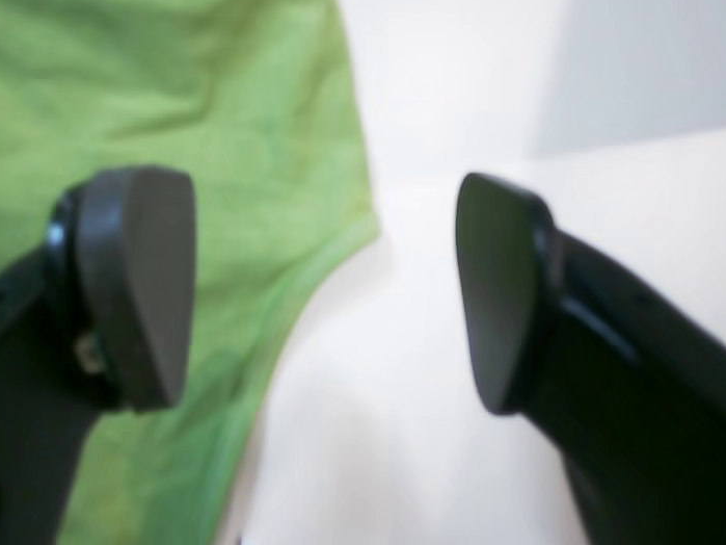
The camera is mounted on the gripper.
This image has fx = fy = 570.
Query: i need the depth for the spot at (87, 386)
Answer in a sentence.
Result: From the lens, the spot at (87, 386) is about 8.6 cm away.
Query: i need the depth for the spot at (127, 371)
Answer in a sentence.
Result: From the lens, the spot at (127, 371) is about 8.5 cm away.
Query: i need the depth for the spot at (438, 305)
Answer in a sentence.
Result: From the lens, the spot at (438, 305) is about 21.2 cm away.
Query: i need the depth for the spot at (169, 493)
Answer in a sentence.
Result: From the lens, the spot at (169, 493) is about 17.1 cm away.
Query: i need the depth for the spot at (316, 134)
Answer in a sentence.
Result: From the lens, the spot at (316, 134) is about 19.8 cm away.
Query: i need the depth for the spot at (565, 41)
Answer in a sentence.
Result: From the lens, the spot at (565, 41) is about 23.8 cm away.
